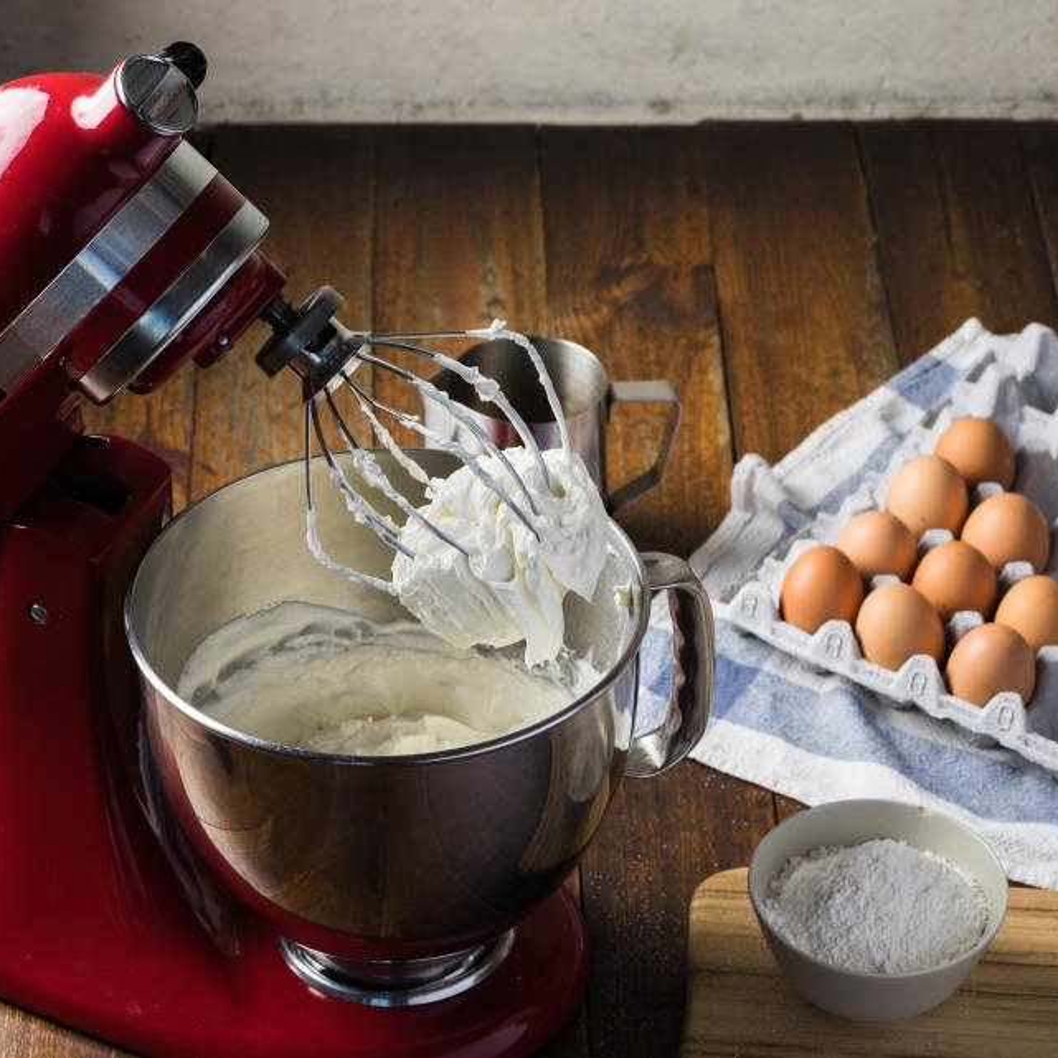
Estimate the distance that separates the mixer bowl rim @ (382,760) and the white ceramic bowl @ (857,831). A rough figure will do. 28 cm
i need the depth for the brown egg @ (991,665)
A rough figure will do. 136 cm
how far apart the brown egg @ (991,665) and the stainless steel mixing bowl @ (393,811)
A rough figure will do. 40 cm
